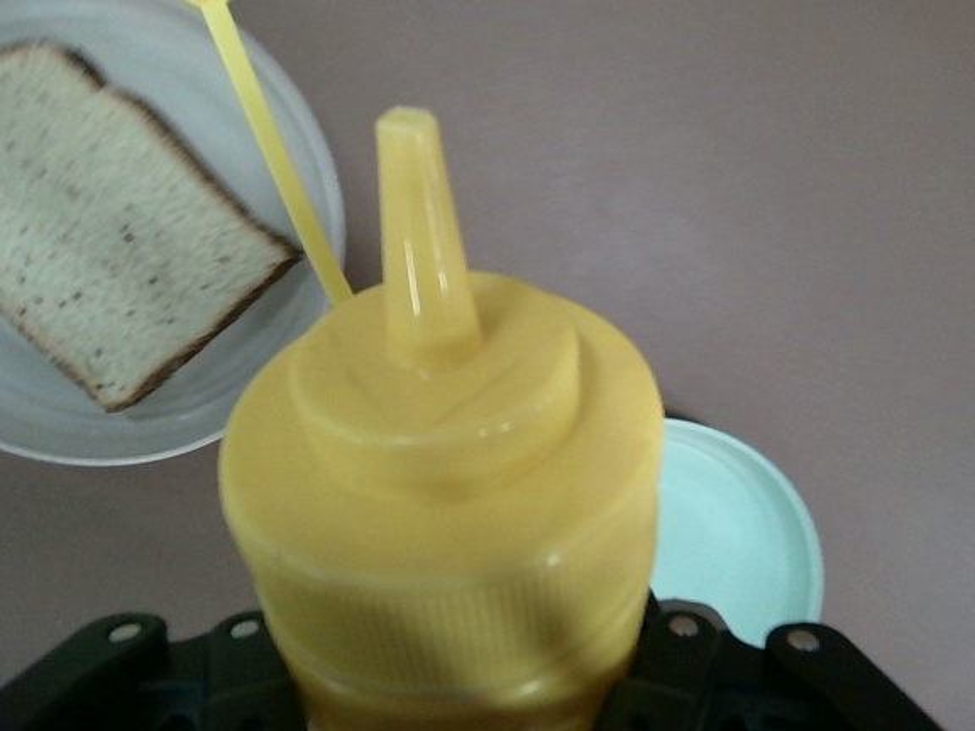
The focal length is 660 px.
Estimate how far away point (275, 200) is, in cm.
28.0
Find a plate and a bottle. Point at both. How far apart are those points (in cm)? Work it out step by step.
Plate: at (217, 390), depth ~ 29.2 cm
Bottle: at (449, 478), depth ~ 7.2 cm
Difference across the image ~ 13.7 cm
Depth difference = 29.2 - 7.2 = 22.0 cm
Straight-line distance = sqrt(difference across the image**2 + depth difference**2) = sqrt(13.7**2 + 22.0**2) = 25.9 cm
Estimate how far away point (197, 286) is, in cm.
27.6
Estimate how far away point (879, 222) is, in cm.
33.3
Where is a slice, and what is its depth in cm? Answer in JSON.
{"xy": [117, 241], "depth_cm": 26.9}
